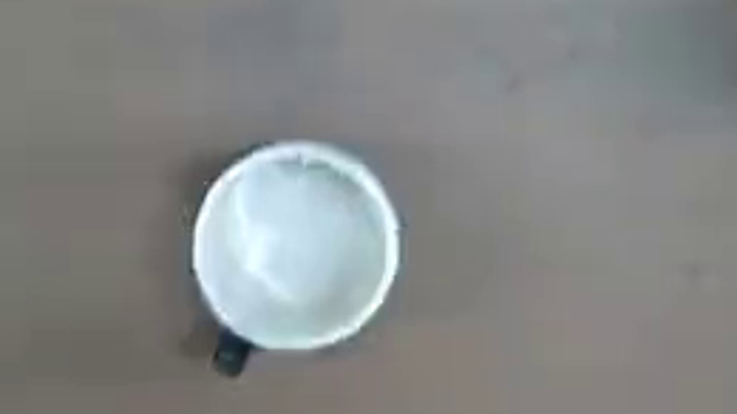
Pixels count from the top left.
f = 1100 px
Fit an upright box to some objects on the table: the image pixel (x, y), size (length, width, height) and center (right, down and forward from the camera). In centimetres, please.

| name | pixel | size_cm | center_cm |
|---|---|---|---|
| white mug | [296, 245] | [9.9, 9.6, 7.2] | [-3.6, 1.8, 56.1] |

